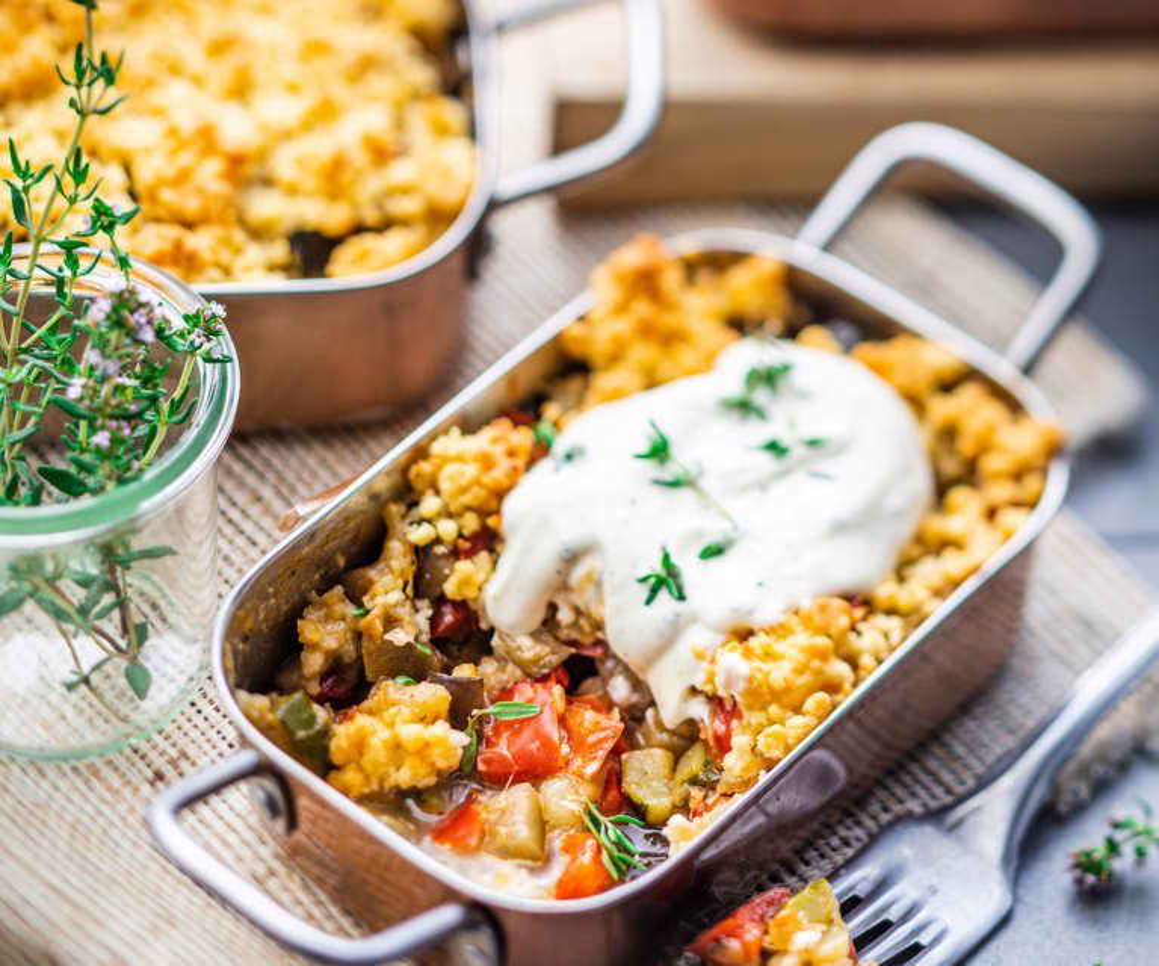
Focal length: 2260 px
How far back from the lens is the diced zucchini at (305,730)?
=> Approximately 41.2 cm.
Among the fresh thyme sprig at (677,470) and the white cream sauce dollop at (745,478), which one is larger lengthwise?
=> The white cream sauce dollop.
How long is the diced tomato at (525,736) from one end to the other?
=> Approximately 2.3 cm.
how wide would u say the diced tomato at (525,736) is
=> Approximately 1.6 cm.
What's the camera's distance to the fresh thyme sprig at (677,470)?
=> Approximately 45.0 cm.
